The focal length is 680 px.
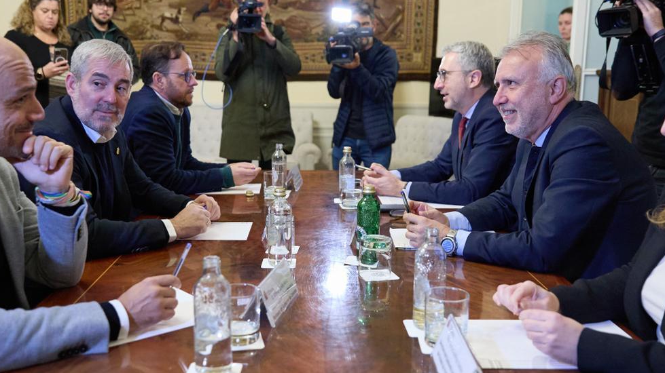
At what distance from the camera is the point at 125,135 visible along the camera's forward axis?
2954 millimetres

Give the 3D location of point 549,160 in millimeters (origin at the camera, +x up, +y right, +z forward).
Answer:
(79, 655, 2065)

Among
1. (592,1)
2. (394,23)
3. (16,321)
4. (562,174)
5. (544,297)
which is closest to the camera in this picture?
(16,321)

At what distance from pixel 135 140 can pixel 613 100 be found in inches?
131

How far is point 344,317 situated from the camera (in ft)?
4.82

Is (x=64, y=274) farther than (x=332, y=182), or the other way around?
(x=332, y=182)

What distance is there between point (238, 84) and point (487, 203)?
2.33 metres

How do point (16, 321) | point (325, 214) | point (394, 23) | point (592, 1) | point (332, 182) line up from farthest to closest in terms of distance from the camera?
point (394, 23) > point (592, 1) > point (332, 182) > point (325, 214) > point (16, 321)

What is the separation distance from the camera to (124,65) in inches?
97.1

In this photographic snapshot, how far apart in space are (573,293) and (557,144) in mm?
643

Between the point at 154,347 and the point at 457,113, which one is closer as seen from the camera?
the point at 154,347

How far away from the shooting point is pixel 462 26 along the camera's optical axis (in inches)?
241

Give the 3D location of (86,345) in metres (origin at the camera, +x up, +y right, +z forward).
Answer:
(-0.29, -0.45, 1.25)

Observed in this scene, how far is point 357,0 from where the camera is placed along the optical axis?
601 cm

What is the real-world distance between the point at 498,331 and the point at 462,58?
6.90ft

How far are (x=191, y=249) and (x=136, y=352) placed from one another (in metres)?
0.77

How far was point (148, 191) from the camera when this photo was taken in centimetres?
270

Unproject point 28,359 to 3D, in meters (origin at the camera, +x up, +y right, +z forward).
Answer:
(-0.30, -0.53, 1.19)

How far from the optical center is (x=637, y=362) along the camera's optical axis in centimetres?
116

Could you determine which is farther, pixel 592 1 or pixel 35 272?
pixel 592 1

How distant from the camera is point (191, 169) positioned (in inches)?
144

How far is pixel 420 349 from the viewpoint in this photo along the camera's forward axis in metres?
1.31

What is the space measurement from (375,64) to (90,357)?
3.84 m
